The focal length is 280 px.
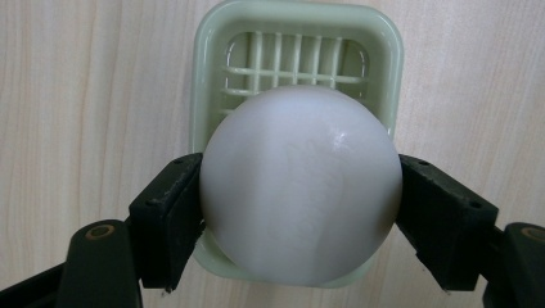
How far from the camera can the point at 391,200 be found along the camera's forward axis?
0.078 m

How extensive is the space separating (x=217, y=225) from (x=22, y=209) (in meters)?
0.160

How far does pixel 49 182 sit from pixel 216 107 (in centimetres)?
11.9

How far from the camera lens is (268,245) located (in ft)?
0.258

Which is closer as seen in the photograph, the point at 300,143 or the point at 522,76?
the point at 300,143

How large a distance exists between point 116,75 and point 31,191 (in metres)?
0.089

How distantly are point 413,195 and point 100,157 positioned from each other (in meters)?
0.159

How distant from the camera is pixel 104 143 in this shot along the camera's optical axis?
0.156 meters

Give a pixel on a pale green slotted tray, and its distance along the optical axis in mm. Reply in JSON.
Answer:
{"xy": [296, 58], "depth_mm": 127}

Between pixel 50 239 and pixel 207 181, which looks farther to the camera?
pixel 50 239

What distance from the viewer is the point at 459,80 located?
0.139m

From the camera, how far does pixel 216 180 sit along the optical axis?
79 mm

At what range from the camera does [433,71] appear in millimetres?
139

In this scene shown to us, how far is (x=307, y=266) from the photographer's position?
7.9 centimetres

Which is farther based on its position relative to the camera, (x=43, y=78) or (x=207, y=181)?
(x=43, y=78)

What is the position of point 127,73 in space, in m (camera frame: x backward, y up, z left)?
(-0.149, 0.043, 0.077)

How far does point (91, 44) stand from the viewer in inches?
5.81

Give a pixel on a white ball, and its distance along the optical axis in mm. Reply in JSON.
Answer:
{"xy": [298, 186], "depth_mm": 74}

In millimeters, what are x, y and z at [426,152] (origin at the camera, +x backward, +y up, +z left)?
(-146, 1, -82)
